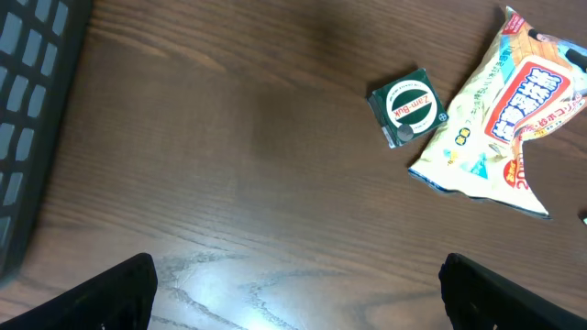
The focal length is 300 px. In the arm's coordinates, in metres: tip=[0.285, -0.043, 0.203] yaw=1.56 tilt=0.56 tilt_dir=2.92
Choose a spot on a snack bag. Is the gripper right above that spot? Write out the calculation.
Snack bag: at (523, 94)
Where the gripper would land: (267, 217)
Offset right in the picture: about 0.241 m
Offset up in the picture: about 0.121 m
Picture right, in the arm's axes = (cos(yaw), sin(yaw)) = (cos(1.56), sin(1.56)) = (0.011, 1.000)
Picture up, in the arm's axes = (-sin(yaw), cos(yaw)) = (-1.000, 0.011)
Move = offset right * picture right + offset up * picture up = 0.241 * (0.011, 1.000) + 0.121 * (-1.000, 0.011) = (-0.118, 0.242) m
New position = tip + move = (0.285, -0.043) + (-0.118, 0.242) = (0.167, 0.199) m
Length of the move = sqrt((-0.118)^2 + 0.242^2) = 0.269 m
Lined up (within 0.02 m)? 0.269 >= 0.02, so no
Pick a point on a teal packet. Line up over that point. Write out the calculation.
Teal packet: at (404, 102)
Where the gripper would land: (267, 217)
Offset right in the picture: about 0.138 m
Offset up in the picture: about 0.118 m
Picture right, in the arm's axes = (cos(yaw), sin(yaw)) = (cos(1.56), sin(1.56)) = (0.011, 1.000)
Picture up, in the arm's axes = (-sin(yaw), cos(yaw)) = (-1.000, 0.011)
Move = offset right * picture right + offset up * picture up = 0.138 * (0.011, 1.000) + 0.118 * (-1.000, 0.011) = (-0.116, 0.139) m
New position = tip + move = (0.285, -0.043) + (-0.116, 0.139) = (0.169, 0.096) m
Length of the move = sqrt((-0.116)^2 + 0.139^2) = 0.181 m
Lined up to begin with (within 0.02 m)? 0.181 >= 0.02, so no
